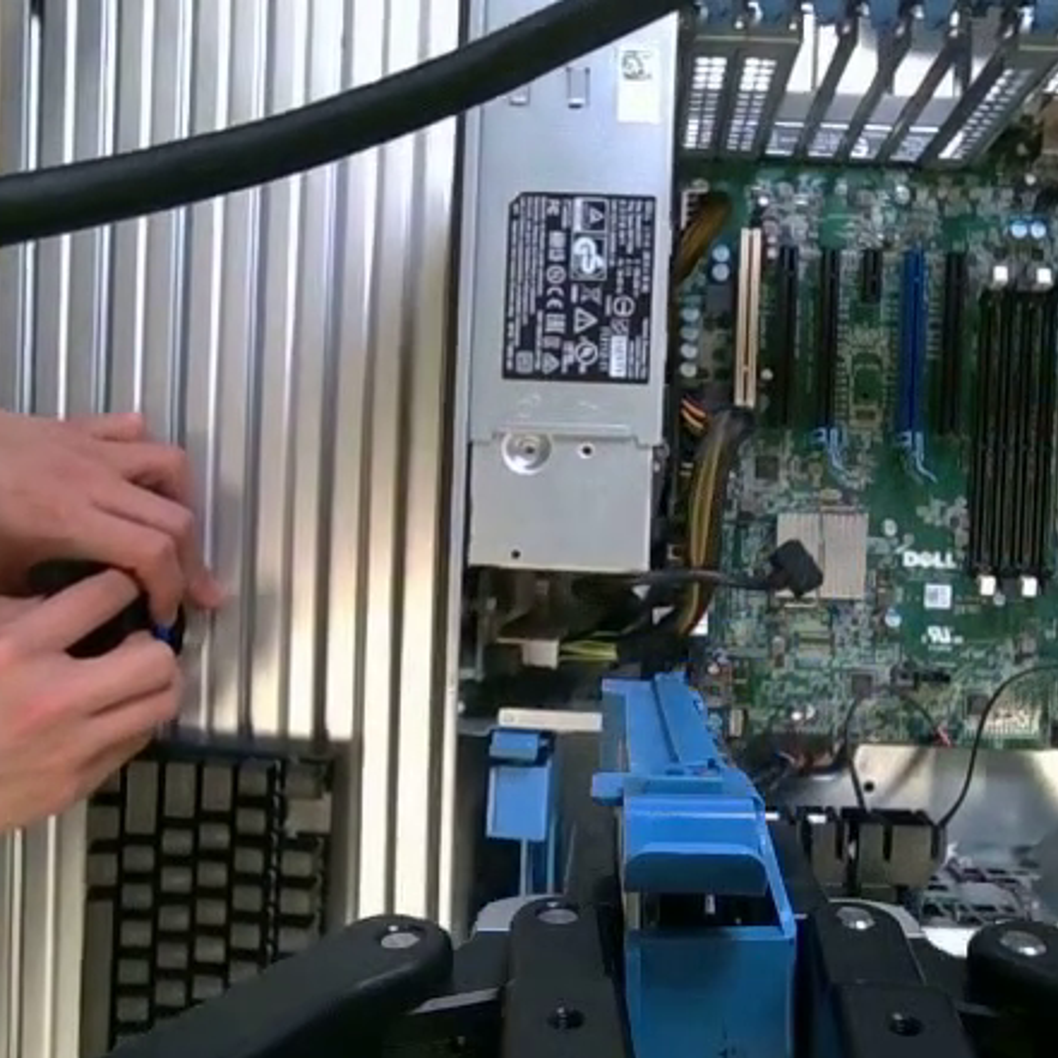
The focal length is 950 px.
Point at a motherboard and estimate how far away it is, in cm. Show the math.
Location: (1025, 382)
Edges: (991, 692), (1000, 167)
Apparent size = √((1000 − 991)² + (692 − 167)²) = 525 px
True size ≈ 26.3 cm
Distance = focal length × true size / apparent size = 950 × 26.3 / 525 = 47.6 cm
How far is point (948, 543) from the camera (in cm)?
47.4
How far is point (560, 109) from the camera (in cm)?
32.0
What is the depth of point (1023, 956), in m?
0.102
